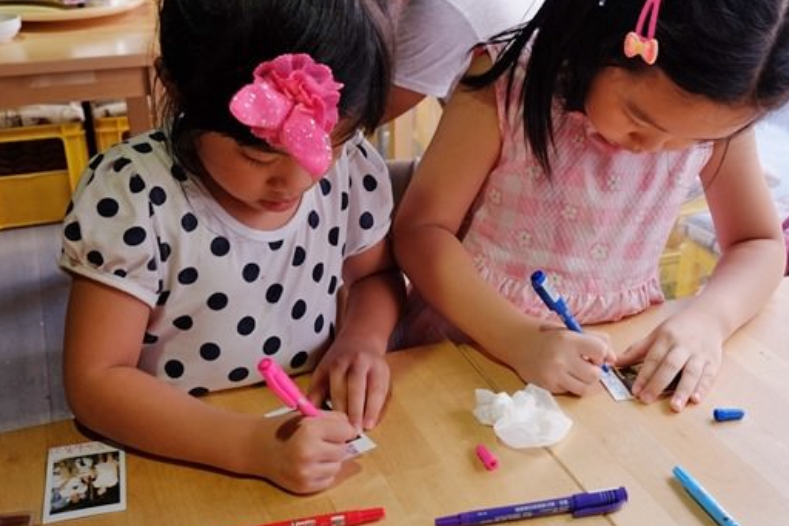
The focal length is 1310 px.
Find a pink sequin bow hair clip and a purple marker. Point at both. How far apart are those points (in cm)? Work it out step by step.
Pink sequin bow hair clip: pixel (292, 108), depth: about 92.4 cm
Purple marker: pixel (540, 509), depth: about 93.6 cm
Difference across the image: about 33.4 cm
Depth difference = 93.6 - 92.4 = 1.2 cm
Total distance = sqrt(difference across the image^2 + depth difference^2) = sqrt(33.4^2 + 1.2^2) = 33.4 cm
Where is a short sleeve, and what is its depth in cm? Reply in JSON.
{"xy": [114, 227], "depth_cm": 103.5}
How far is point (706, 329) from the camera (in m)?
1.130
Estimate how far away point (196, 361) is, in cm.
116.4
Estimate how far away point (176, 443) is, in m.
0.983
